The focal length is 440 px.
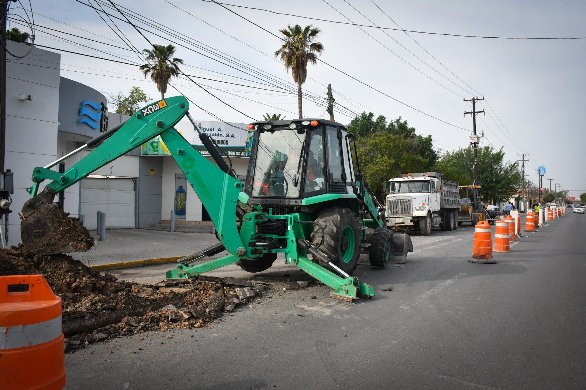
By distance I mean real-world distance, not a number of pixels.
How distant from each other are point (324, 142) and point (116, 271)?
5871mm

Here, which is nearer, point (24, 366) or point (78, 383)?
point (24, 366)

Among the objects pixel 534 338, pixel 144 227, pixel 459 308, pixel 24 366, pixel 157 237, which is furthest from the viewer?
pixel 144 227

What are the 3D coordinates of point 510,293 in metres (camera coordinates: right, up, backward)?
(3.82, -1.73, -7.64)

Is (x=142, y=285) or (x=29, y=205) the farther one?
(x=142, y=285)

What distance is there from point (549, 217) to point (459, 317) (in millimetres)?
43284

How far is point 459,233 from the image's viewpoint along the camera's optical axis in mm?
22547

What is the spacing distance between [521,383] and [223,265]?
5.11 metres

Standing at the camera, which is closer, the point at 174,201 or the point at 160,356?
the point at 160,356

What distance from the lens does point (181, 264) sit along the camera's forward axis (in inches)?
317

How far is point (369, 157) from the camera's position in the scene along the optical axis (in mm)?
31750

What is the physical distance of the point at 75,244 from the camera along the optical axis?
19.5 ft

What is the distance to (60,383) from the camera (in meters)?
2.42

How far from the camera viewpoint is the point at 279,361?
4383 millimetres

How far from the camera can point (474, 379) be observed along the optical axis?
3998 millimetres

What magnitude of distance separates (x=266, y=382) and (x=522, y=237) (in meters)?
19.1

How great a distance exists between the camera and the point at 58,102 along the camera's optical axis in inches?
556

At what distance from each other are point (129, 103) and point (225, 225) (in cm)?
3994

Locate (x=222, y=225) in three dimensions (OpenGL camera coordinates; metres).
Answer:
(-1.14, -0.50, -7.10)

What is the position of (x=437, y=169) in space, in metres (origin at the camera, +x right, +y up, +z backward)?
(14.75, 2.56, -44.44)

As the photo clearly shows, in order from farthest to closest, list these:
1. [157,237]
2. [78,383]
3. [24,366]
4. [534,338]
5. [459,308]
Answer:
[157,237], [459,308], [534,338], [78,383], [24,366]

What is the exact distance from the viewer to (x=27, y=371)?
2.28 metres

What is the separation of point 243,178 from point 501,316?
17.3 meters
